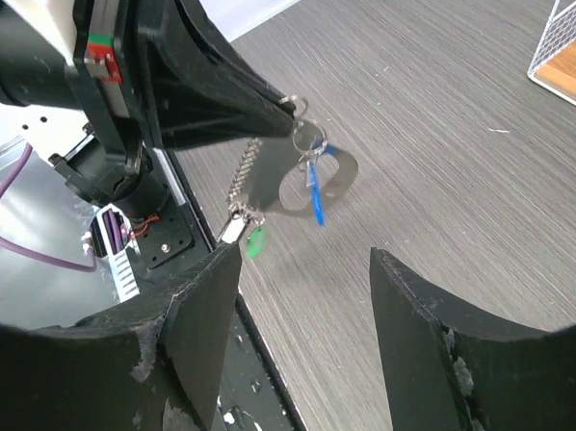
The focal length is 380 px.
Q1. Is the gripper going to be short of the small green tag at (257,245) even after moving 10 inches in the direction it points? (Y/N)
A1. N

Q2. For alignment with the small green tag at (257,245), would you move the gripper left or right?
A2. Left

